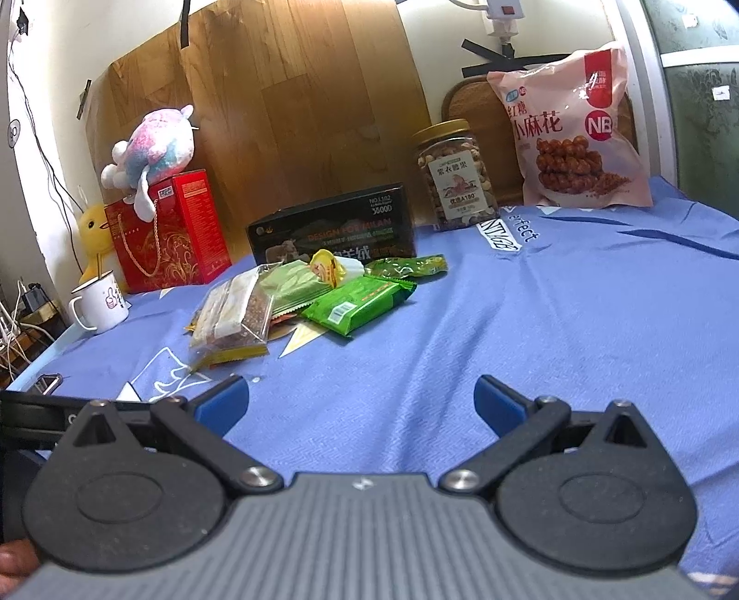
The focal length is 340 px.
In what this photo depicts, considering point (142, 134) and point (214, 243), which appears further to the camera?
point (214, 243)

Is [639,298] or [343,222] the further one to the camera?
[343,222]

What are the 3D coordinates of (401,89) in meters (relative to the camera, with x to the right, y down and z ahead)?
(0.069, -0.337, 0.488)

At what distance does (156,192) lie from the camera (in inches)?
19.58

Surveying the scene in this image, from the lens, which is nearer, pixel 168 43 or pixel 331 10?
pixel 331 10

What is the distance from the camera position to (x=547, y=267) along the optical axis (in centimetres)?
27.4

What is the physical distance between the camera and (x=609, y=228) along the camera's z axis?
12.04 inches

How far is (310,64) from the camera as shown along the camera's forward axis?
1.586ft

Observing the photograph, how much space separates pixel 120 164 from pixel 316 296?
51.8 cm

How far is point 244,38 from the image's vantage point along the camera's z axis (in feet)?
1.544

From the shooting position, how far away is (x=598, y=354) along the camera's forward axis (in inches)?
6.65

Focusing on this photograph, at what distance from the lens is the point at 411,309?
0.921 feet

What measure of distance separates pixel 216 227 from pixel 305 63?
1.120 ft

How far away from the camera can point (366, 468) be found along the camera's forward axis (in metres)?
0.152

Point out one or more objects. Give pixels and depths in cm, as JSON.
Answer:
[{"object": "darker green packet", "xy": [409, 267], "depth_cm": 34.7}, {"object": "bright green packet", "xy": [358, 304], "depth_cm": 27.6}, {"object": "pink bag", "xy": [573, 129], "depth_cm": 35.5}, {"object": "nut jar", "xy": [455, 175], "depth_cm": 45.0}]

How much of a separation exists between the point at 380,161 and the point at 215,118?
326 millimetres

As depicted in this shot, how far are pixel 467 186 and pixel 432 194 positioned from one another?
54 millimetres

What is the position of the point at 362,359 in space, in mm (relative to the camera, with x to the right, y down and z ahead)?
(2, 45, 236)
